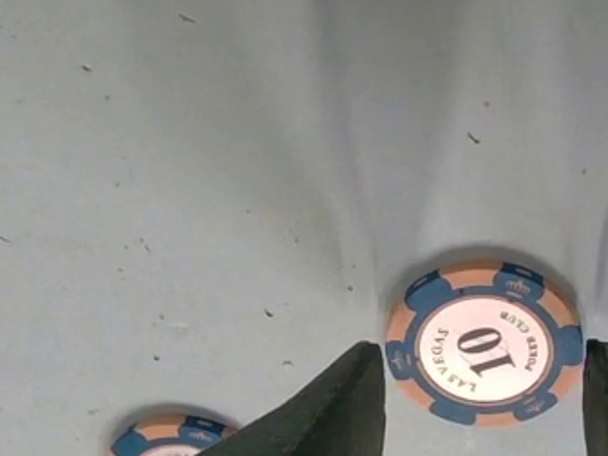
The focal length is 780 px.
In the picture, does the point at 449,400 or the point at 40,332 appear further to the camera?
the point at 40,332

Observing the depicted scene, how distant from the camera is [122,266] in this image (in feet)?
0.55

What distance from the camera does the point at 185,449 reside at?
184 mm

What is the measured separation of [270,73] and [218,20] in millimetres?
12

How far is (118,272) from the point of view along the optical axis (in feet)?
0.55

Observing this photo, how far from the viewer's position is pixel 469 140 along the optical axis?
135 millimetres

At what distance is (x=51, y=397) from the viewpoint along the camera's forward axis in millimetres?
189

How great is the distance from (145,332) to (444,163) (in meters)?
0.07

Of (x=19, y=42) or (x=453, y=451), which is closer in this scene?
(x=19, y=42)

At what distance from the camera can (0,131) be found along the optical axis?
15.7 centimetres

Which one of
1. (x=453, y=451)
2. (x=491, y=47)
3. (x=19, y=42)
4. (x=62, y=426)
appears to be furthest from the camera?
(x=62, y=426)

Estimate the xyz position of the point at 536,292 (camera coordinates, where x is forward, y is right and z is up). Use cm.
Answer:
(14.4, 4.4, -1.2)

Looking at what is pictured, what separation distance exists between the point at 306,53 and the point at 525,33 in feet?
0.12

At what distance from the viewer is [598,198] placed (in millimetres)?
134

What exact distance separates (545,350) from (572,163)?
0.128 ft

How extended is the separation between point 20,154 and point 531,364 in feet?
0.34

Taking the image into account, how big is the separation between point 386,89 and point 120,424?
0.10 metres

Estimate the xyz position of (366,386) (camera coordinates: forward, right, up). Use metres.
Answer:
(0.127, 0.010, -0.026)

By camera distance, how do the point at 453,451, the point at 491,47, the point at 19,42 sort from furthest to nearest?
the point at 453,451, the point at 19,42, the point at 491,47

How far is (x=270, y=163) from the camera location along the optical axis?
0.483 ft

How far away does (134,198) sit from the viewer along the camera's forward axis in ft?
0.52

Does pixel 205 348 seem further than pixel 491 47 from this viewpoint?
Yes

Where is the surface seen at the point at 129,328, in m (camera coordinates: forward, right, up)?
(0.174, -0.035, -0.021)
